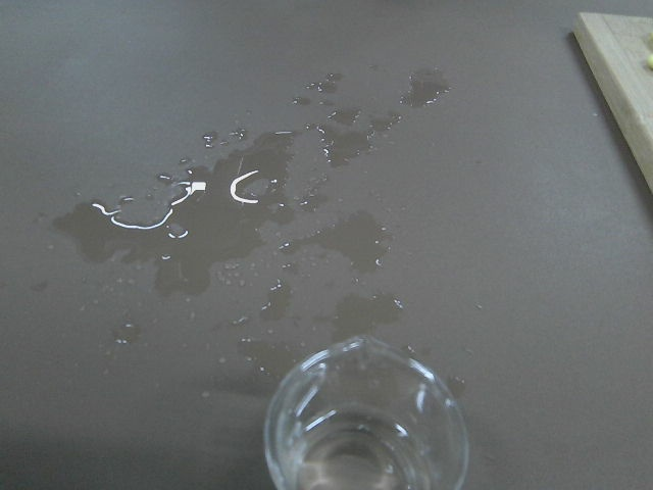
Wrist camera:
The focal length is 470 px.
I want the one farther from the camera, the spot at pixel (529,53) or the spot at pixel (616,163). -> the spot at pixel (529,53)
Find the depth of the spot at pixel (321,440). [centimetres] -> ~17.5 cm
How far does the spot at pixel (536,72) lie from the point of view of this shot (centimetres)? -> ~38.2 cm
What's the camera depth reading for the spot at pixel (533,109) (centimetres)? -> ~34.3 cm
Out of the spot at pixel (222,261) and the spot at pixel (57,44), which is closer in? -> the spot at pixel (222,261)
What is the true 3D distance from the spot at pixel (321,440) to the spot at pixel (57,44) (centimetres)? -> ~40.0 cm
